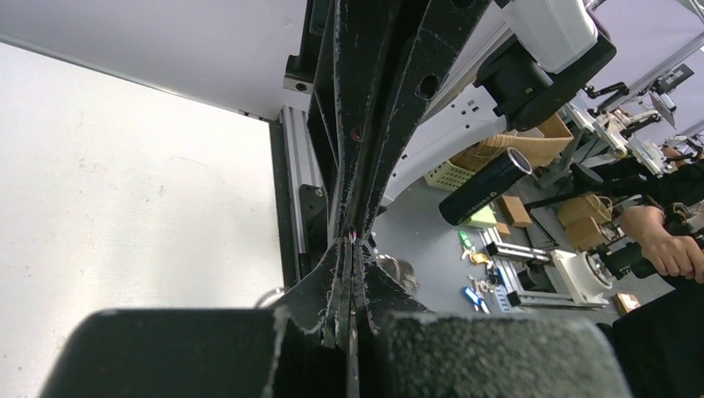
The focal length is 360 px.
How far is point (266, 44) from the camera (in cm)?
63.5
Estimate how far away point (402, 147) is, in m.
0.153
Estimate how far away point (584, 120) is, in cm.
316.4
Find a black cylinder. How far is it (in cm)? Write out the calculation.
Position in the image: (505, 170)
Opposite edges: (443, 216), (524, 157)
Size in the image = sqrt((524 - 443)**2 + (216 - 157)**2) = 100 px
True size ~ 21.3 cm
Depth = focal length * true size / size in the image = 360 * 21.3 / 100 = 76.7 cm
